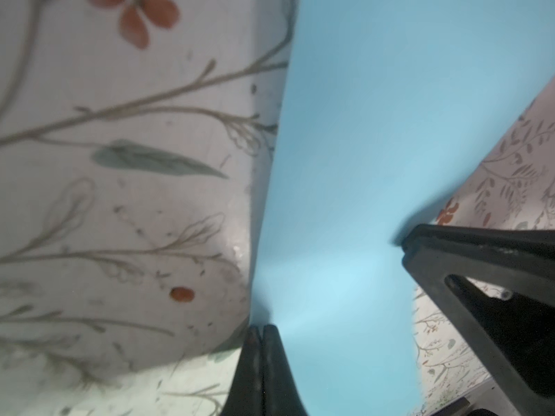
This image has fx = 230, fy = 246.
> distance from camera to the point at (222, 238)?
0.070m from the camera.
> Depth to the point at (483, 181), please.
0.127m, roughly.
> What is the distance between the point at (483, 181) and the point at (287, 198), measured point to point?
Roughly 0.117m.
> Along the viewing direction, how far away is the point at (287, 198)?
Maybe 0.074m.
